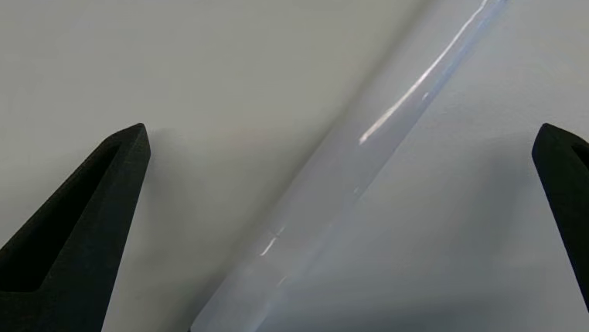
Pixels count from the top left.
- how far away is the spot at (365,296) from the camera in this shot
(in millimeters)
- I'd say 127 millimetres.
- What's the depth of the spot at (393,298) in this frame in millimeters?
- The camera is 127 millimetres from the spot at (393,298).
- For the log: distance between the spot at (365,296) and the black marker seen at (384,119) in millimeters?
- It's about 45 millimetres.
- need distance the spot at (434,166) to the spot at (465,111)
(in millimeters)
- 17 millimetres or so.
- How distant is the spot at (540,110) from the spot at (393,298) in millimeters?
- Roughly 61 millimetres.
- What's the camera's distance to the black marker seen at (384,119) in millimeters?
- The camera is 124 millimetres from the black marker seen at (384,119).
